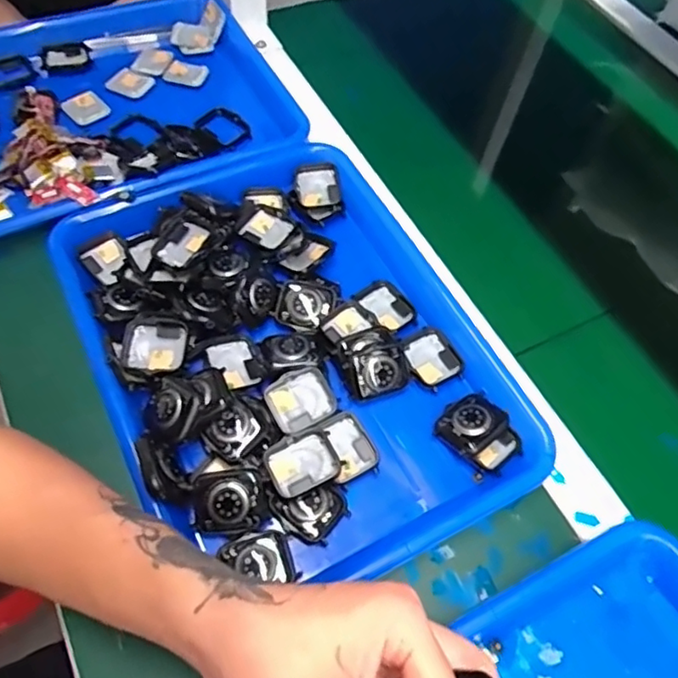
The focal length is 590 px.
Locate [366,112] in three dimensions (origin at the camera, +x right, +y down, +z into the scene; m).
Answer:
(0.043, -0.349, 0.903)

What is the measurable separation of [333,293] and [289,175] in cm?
12.4

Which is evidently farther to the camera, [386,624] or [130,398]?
[130,398]

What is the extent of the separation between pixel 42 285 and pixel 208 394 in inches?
7.56

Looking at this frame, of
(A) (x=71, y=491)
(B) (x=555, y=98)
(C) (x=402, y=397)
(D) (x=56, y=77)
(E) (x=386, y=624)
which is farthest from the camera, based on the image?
(B) (x=555, y=98)

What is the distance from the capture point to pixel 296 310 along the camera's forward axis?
16.82 inches

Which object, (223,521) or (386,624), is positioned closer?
(386,624)

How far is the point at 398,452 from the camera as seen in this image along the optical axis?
0.395 m

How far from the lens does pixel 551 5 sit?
2.532 feet

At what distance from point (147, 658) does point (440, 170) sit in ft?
2.931

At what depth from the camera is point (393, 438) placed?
1.317ft

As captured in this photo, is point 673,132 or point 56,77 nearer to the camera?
point 56,77

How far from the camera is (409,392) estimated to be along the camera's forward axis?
41.4 cm

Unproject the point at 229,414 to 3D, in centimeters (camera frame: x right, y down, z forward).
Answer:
(-7.0, 4.8, 37.5)

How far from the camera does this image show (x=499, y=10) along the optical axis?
80.1 cm

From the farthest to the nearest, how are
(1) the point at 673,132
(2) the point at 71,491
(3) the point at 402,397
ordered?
(1) the point at 673,132, (3) the point at 402,397, (2) the point at 71,491

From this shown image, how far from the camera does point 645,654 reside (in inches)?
13.36

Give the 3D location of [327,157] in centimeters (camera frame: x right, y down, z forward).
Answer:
(-1.0, -15.3, 49.4)

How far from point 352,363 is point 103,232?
0.724 ft

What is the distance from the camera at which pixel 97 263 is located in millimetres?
450

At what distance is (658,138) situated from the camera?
2.387 feet

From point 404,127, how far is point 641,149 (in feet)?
1.172

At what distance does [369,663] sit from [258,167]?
384 mm
